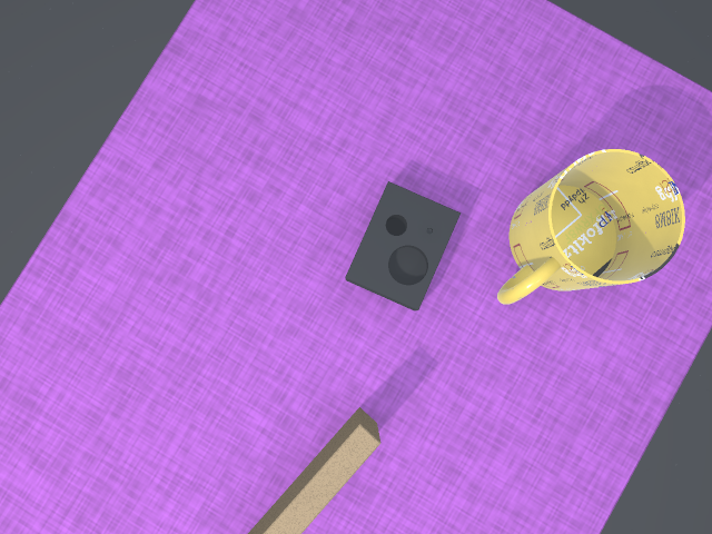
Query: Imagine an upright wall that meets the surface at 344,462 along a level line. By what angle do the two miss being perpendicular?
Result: About 0 deg
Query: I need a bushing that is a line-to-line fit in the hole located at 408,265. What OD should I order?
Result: About 1.2 inches
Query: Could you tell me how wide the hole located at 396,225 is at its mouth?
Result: About 0.6 inches
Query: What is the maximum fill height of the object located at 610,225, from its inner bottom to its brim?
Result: About 3.9 inches
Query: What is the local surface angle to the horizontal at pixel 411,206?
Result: About 0 deg
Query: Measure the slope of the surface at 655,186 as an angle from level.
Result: About 90 deg
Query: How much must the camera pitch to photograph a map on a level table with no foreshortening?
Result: About 5 deg
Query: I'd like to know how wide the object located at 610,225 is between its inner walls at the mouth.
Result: About 3.3 inches
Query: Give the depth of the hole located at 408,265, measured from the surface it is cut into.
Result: About 0.5 inches
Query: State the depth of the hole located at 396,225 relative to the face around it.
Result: About 0.7 inches
